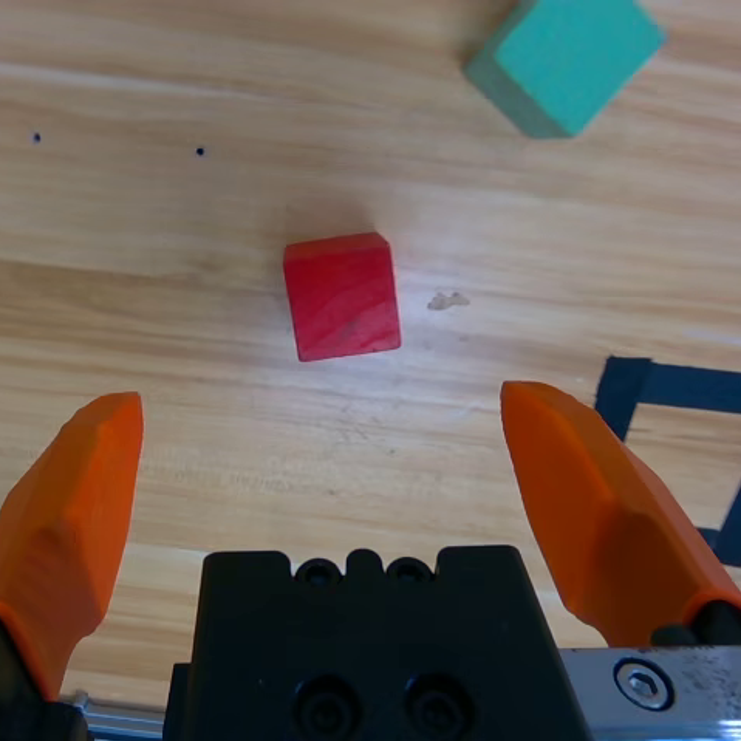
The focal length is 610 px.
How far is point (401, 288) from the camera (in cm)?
26.5
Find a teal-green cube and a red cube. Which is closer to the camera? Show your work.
Teal-green cube: pixel (556, 62), depth: about 19.6 cm
Red cube: pixel (339, 277), depth: about 22.3 cm
Depths: 19.6 < 22.3
Answer: teal-green cube
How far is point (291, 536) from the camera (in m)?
0.310
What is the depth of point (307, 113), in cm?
24.2
